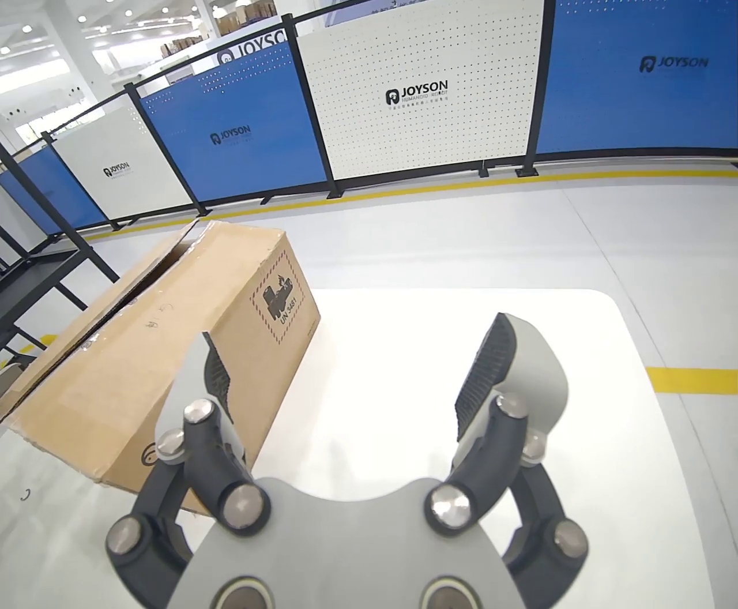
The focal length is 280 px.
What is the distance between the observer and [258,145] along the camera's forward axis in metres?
2.31

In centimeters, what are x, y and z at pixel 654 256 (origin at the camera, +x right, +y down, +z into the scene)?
(140.4, -22.2, 121.9)

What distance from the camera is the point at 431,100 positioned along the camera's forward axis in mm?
1858

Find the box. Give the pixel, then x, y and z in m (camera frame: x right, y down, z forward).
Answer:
(166, 351), at (-0.177, 0.045, 0.252)

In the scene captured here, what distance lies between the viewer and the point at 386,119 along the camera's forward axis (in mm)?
2007

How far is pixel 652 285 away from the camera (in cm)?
112.2

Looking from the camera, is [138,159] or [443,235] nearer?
[443,235]

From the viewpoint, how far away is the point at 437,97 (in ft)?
6.03

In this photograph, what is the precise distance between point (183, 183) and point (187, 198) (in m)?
0.16

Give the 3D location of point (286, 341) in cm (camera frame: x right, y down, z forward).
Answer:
(-9.9, 5.3, 37.3)

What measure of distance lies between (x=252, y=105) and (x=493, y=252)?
2098 mm

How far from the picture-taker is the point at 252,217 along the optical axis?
8.255 feet

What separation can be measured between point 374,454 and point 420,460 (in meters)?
0.05

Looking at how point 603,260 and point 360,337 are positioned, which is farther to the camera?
point 603,260

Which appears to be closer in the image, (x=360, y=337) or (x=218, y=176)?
(x=360, y=337)

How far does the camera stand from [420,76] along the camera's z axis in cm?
177.0

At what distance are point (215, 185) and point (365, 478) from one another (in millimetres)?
3064

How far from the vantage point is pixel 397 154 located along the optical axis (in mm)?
2167
